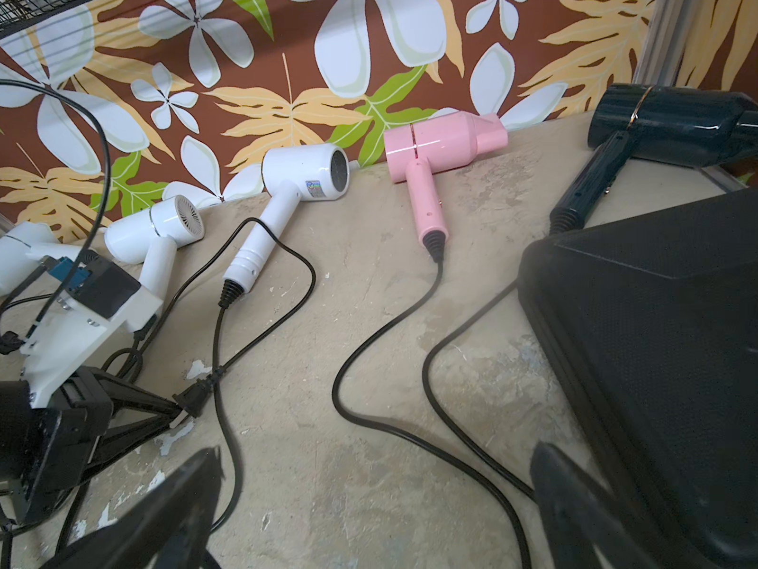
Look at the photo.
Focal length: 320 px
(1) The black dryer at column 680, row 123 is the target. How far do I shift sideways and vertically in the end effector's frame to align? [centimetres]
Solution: 29.9 to the right, then 7.9 up
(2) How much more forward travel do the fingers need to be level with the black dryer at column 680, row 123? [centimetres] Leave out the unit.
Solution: 28.7
